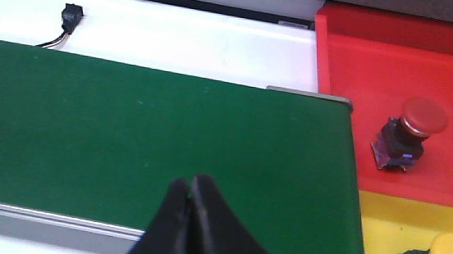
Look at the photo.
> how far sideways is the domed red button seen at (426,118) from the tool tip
Right 20.1 centimeters
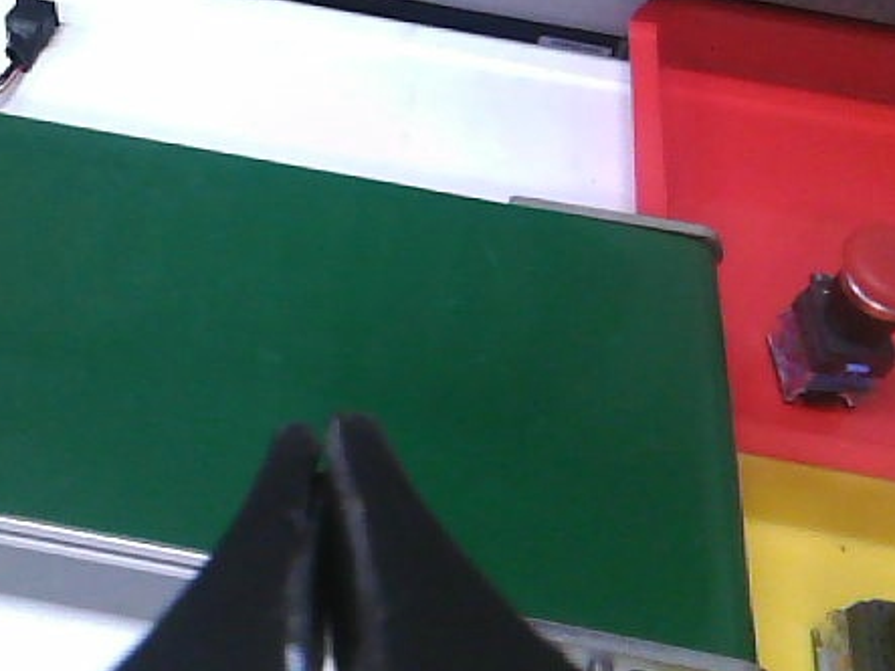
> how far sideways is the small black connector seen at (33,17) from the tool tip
Left 14.6 centimeters
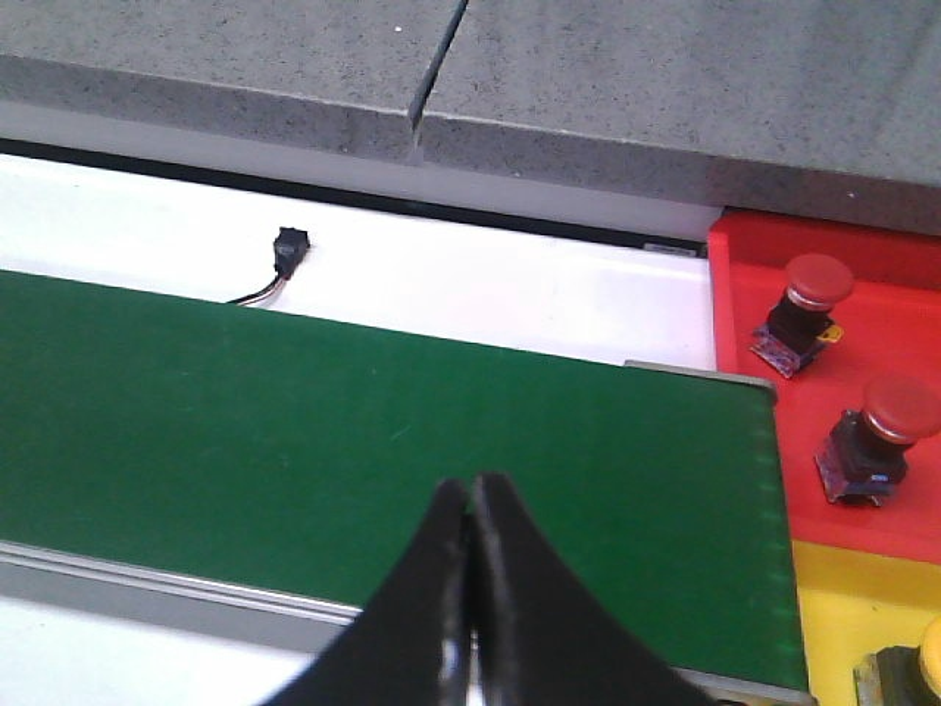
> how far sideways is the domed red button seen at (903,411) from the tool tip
Right 20.9 centimeters
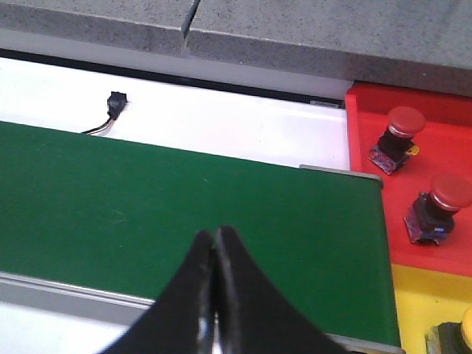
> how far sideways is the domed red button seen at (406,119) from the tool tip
Right 19.7 centimeters
